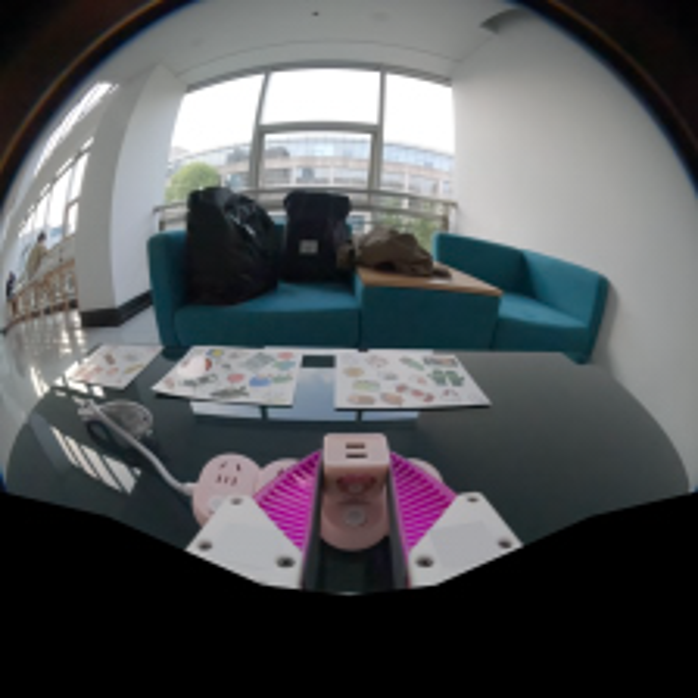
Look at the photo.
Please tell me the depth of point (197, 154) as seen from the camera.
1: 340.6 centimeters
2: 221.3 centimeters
2
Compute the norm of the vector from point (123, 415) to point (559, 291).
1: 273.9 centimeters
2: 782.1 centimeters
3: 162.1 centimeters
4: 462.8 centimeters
3
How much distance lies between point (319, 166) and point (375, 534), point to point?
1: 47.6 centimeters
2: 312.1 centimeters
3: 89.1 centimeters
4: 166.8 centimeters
2
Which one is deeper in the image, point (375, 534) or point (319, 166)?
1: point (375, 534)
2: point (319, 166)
2
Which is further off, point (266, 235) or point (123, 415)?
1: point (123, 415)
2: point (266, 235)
2
